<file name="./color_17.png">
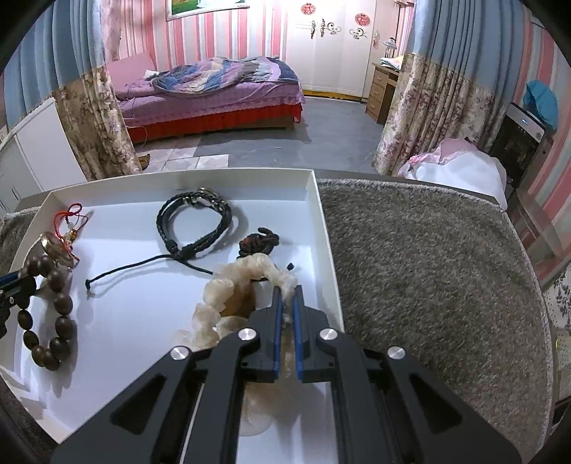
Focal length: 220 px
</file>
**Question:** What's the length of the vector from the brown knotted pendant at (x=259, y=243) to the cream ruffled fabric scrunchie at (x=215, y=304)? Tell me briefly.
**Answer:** Straight line: 51 millimetres.

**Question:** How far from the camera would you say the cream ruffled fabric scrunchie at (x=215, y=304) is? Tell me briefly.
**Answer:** It's about 116 millimetres away.

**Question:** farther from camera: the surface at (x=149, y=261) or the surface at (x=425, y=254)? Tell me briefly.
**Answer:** The surface at (x=425, y=254) sits farther back.

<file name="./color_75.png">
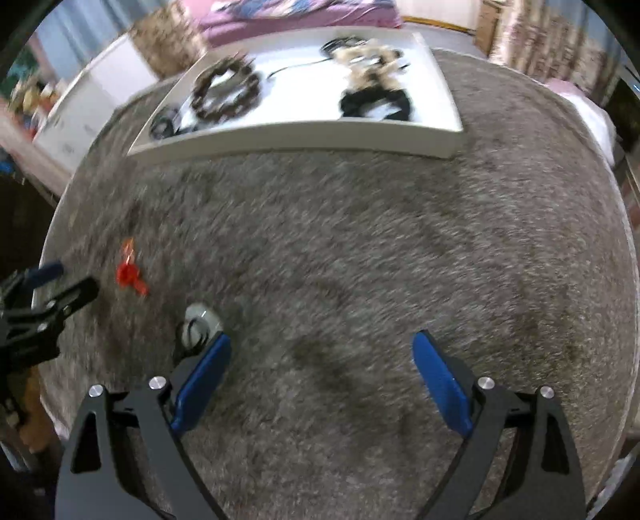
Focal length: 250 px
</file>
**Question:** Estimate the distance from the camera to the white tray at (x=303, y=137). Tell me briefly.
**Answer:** It's about 182 millimetres away.

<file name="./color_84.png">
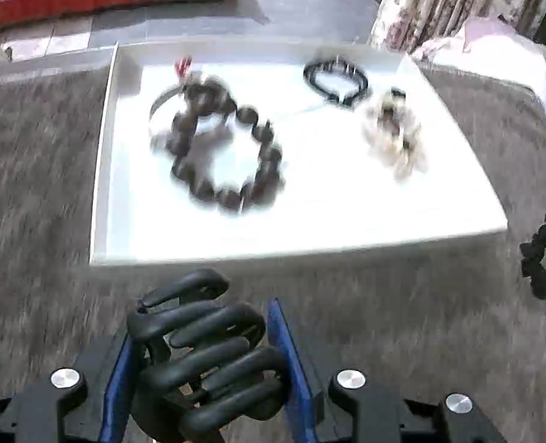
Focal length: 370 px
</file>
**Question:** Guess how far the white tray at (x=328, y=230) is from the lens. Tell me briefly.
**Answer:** I'd estimate 287 millimetres.

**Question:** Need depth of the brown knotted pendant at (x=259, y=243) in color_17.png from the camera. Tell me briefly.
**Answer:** Estimated at 148 millimetres.

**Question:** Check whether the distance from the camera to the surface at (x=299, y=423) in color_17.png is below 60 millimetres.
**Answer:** No.

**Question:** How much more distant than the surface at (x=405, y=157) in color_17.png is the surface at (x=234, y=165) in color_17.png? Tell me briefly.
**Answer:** It's 220 millimetres deeper.

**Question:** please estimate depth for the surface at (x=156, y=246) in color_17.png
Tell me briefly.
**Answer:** Maybe 161 millimetres.

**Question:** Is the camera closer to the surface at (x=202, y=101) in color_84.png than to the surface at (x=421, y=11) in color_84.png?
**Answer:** Yes.

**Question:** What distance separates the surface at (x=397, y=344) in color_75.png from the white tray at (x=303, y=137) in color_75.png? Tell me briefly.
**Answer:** Close to 168 millimetres.

